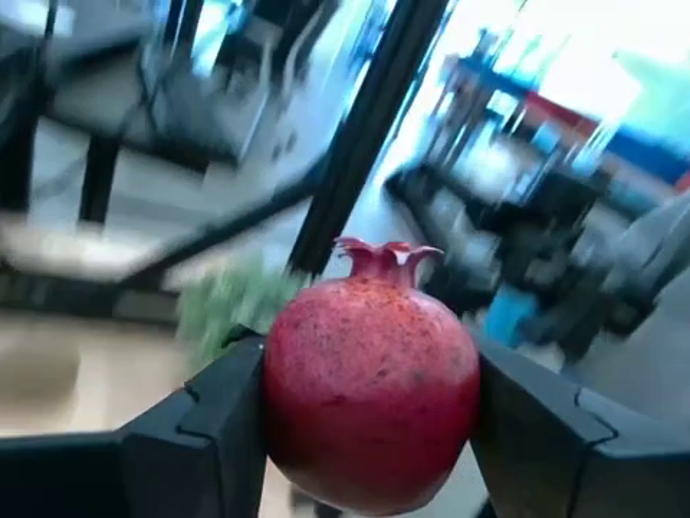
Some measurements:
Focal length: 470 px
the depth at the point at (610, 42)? I'd estimate 152.1 inches.
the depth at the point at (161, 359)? I'd estimate 19.0 inches.
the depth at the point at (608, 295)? I'd estimate 13.5 inches.
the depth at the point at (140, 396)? I'd estimate 17.2 inches.
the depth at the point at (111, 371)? I'd estimate 17.5 inches.
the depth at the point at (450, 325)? I'd estimate 3.5 inches.
